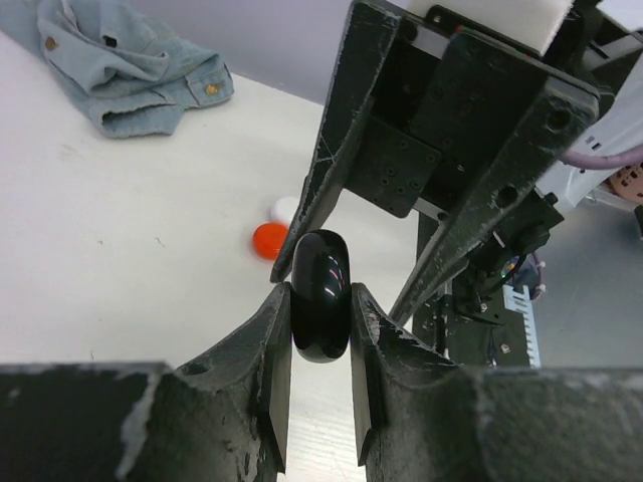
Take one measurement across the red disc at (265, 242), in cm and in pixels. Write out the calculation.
Real span ≈ 4.5 cm
Edge pixels: (260, 255), (276, 222)
Span in pixels = √((276 − 260)² + (255 − 222)²) = 37 px
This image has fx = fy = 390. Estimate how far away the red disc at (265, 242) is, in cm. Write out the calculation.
Depth = focal length × real span ÷ span in pixels = 390 × 4.5 ÷ 37 = 47.4 cm
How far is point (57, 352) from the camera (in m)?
0.346
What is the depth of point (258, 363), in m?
0.078
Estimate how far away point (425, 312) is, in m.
0.485
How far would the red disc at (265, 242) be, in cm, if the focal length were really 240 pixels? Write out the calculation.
Depth = focal length × real span ÷ span in pixels = 240 × 4.5 ÷ 37 = 29.2 cm
